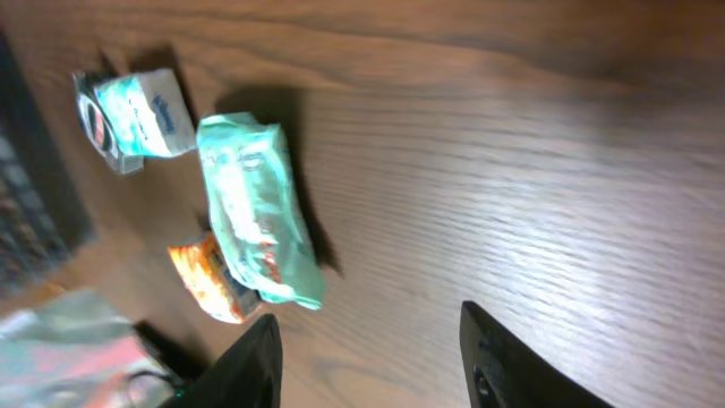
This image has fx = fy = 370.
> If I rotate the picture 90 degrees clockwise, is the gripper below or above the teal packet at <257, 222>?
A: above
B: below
B
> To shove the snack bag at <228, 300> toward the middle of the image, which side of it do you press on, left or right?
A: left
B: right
A
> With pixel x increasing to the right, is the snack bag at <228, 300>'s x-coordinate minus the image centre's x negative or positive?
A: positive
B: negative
B
